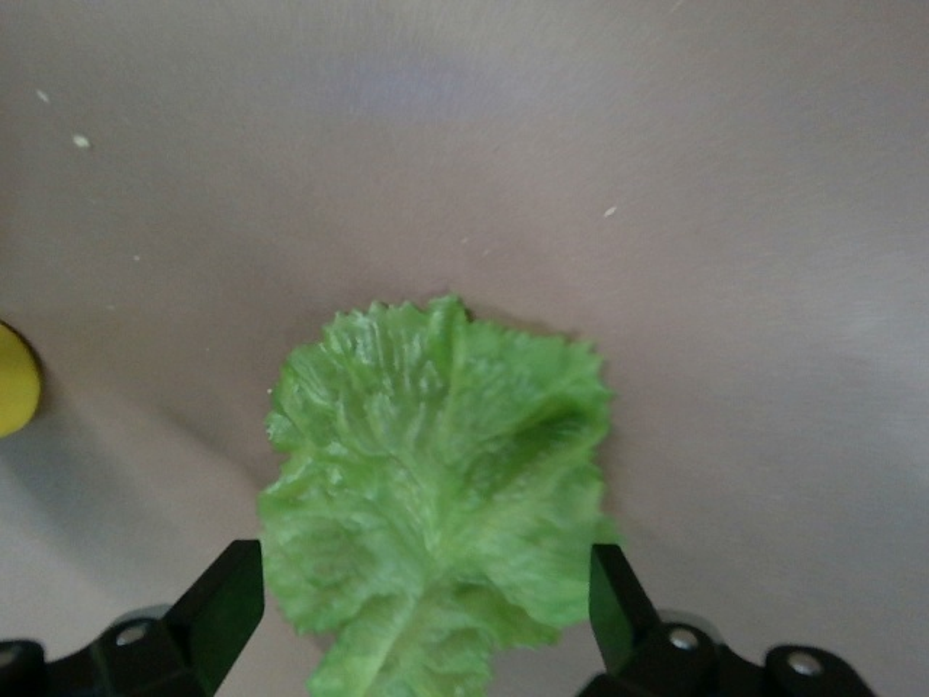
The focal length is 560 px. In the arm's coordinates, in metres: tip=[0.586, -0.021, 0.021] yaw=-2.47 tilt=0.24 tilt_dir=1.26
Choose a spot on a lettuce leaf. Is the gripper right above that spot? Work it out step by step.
Lettuce leaf: pixel (433, 519)
Spot straight below the gripper: (438, 539)
Error right in the image: about -0.001 m
Error up in the image: about 0.006 m
Image right, in the arm's axes = (cos(yaw), sin(yaw)) = (cos(-2.47), sin(-2.47)) = (-0.783, -0.622)
Image up, in the arm's axes = (-sin(yaw), cos(yaw)) = (0.622, -0.783)
Move = error right * image right + error up * image up = -0.001 * (-0.783, -0.622) + 0.006 * (0.622, -0.783) = (0.005, -0.004) m
New position = tip + move = (0.586, -0.021) + (0.005, -0.004) = (0.591, -0.025) m
Distance to move = sqrt(0.005^2 + (-0.004)^2) = 0.006 m
Lined up (within 0.02 m)? 0.006 < 0.02, so yes
